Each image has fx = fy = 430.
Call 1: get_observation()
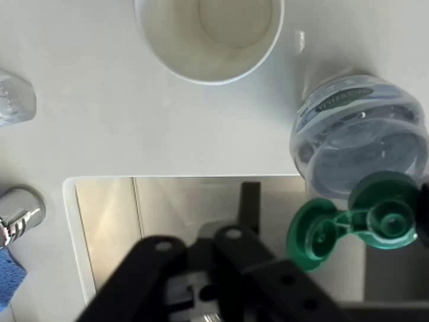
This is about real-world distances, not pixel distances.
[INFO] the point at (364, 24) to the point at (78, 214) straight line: 13.3 inches
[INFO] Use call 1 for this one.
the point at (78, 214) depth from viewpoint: 18.7 inches
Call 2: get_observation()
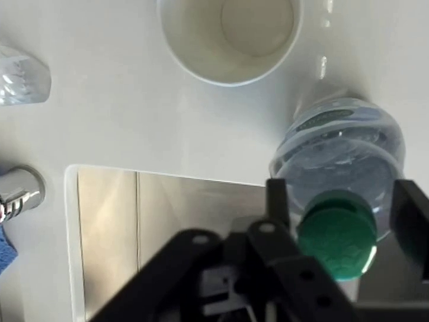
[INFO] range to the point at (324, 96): 14.3 inches
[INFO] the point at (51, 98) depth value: 16.9 inches
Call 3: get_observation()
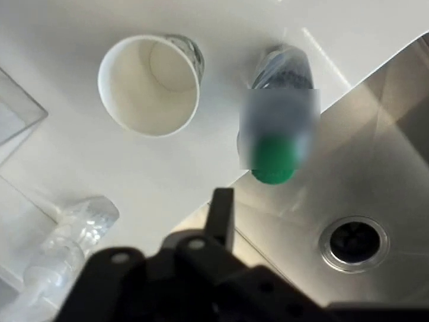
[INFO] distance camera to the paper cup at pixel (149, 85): 18.6 inches
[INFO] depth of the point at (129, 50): 16.0 inches
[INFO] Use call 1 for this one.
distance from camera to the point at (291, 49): 14.2 inches
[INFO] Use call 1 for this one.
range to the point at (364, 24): 13.5 inches
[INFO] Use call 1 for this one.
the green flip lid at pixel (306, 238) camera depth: 6.4 inches
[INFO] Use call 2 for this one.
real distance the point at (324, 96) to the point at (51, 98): 10.0 inches
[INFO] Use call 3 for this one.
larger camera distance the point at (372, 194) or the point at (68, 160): the point at (372, 194)
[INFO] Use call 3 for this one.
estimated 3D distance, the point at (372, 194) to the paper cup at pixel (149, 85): 16.8 inches
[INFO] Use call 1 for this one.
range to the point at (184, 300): 4.5 inches
